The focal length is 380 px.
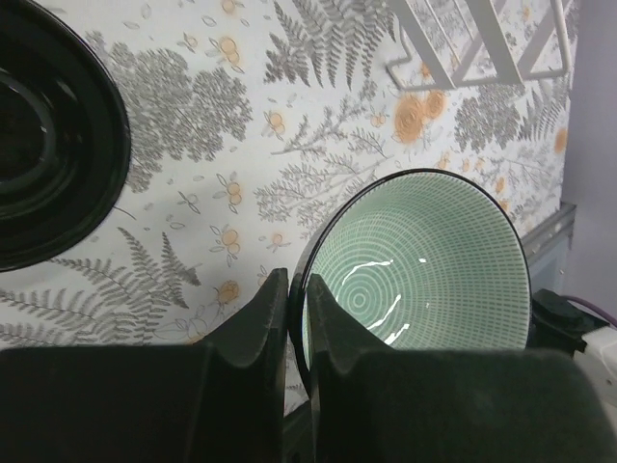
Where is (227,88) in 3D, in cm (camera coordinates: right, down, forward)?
(-5.0, -9.9, 25.6)

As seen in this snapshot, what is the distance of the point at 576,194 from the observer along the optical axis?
2.124 ft

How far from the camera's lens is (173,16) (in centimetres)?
22.5

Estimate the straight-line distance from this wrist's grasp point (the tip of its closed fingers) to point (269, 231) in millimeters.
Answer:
157

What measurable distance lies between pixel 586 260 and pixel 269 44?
28.01 inches

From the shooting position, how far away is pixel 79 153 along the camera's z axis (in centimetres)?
18.5

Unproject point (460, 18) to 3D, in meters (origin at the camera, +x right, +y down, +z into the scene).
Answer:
(0.161, -0.218, 0.377)

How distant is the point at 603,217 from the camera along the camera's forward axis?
63.5cm

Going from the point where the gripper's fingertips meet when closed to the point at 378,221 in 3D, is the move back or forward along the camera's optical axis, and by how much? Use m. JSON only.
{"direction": "forward", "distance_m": 0.026}

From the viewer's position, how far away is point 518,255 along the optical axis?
0.162m

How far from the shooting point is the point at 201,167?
0.848 feet

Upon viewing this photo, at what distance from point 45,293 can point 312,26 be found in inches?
10.09

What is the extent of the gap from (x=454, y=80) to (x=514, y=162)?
0.261m

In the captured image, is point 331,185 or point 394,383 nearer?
point 394,383

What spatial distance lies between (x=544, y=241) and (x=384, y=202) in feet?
1.976

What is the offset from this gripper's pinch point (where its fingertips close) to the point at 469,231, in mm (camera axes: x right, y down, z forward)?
(77, -20, 20)

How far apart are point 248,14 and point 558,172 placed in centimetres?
57.4

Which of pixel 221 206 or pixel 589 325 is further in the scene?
pixel 589 325

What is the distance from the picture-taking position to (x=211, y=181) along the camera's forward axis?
0.869ft

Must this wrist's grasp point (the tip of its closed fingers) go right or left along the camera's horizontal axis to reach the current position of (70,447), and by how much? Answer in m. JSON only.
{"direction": "left", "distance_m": 0.016}

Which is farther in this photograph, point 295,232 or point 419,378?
point 295,232

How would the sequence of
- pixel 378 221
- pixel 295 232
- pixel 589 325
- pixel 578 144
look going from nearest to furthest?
pixel 378 221 < pixel 295 232 < pixel 589 325 < pixel 578 144

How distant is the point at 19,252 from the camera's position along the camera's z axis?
6.50 inches

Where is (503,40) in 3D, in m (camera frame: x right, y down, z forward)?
(0.131, -0.125, 0.241)

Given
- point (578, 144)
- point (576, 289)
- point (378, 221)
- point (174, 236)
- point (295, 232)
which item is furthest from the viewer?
point (576, 289)

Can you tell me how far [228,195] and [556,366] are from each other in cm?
25.7

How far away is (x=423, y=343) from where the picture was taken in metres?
0.190
